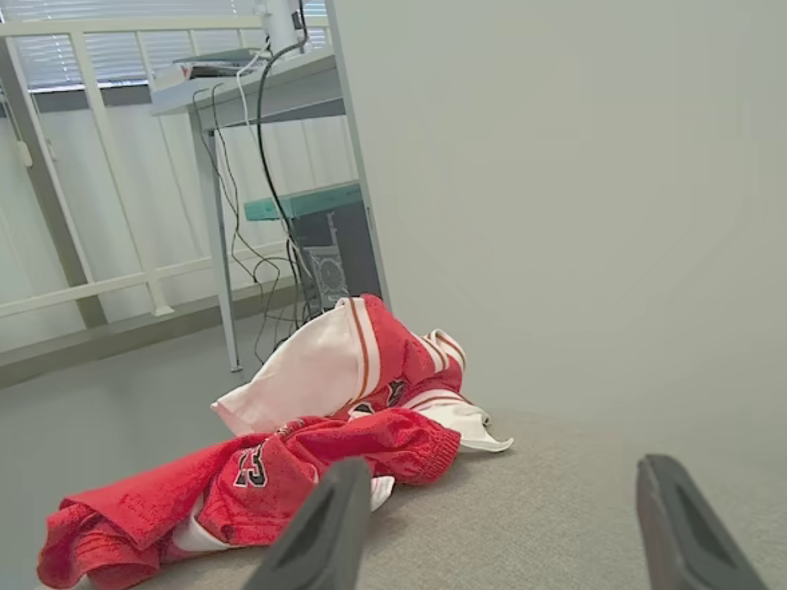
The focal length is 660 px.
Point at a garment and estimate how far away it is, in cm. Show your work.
Pixel: (210, 503)
Edge pixels: (37, 567), (438, 424)
Span in the image = √((438 - 37)² + (567 - 424)²) = 426 px
Actual span ≈ 24.9 cm
Depth = focal length · actual span / span in the image = 660 · 24.9 / 426 = 38.6 cm
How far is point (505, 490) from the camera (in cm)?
43.5
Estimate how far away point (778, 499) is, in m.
0.409
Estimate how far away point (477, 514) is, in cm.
41.0
